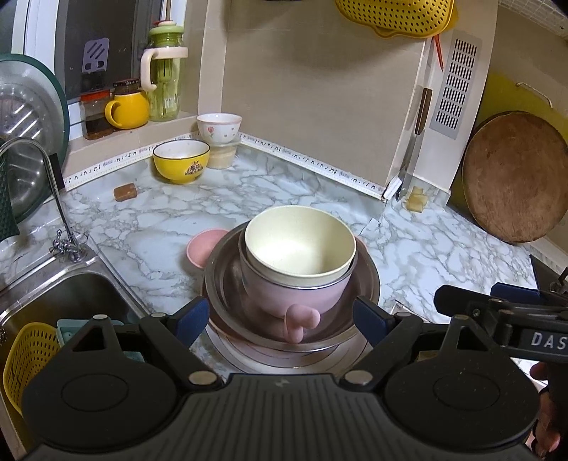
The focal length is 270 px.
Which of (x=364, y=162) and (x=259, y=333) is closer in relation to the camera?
(x=259, y=333)

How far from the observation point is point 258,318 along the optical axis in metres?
0.265

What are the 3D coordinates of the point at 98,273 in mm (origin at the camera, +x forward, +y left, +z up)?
(363, 305, -60)

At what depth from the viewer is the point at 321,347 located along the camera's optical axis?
0.736 ft

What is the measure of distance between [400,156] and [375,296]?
0.402 metres

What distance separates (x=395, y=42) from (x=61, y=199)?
0.716 meters

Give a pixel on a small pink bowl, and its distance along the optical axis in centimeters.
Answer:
(202, 245), 34.7 centimeters

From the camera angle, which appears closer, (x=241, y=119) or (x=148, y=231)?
(x=148, y=231)

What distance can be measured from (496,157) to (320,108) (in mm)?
482

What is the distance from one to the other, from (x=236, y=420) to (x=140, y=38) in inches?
29.31

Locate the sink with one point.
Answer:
(46, 305)

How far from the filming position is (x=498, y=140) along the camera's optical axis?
47.8 centimetres

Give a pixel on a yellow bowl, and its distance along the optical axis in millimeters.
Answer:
(181,160), 500 millimeters

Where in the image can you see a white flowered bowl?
(219, 128)

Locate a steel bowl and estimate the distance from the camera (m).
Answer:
(366, 284), 0.287 m

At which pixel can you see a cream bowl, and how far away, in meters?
(300,245), 0.309 meters

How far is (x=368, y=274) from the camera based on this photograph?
29.2 cm

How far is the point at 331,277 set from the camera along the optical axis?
231 millimetres

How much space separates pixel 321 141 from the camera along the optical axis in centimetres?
55.4

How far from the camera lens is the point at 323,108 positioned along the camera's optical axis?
1.681 feet

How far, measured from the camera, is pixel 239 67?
57.2 centimetres

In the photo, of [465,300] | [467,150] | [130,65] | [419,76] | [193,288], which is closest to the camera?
[465,300]

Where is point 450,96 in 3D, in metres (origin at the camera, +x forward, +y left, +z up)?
(0.518, -0.438, 0.365)
